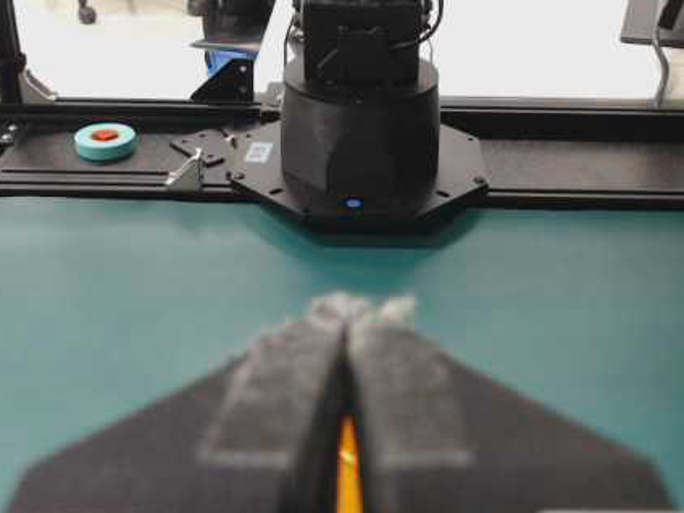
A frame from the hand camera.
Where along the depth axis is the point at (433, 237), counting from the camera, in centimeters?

Roughly 78.6 cm.

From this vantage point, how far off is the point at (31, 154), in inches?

Approximately 34.9 in.

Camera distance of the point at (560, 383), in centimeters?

Somewhere near 63.3 cm.

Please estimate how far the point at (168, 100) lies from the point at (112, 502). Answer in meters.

Just about 0.915 m.

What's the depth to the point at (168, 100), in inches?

I'd estimate 38.3 in.

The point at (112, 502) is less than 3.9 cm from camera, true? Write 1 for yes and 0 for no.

0

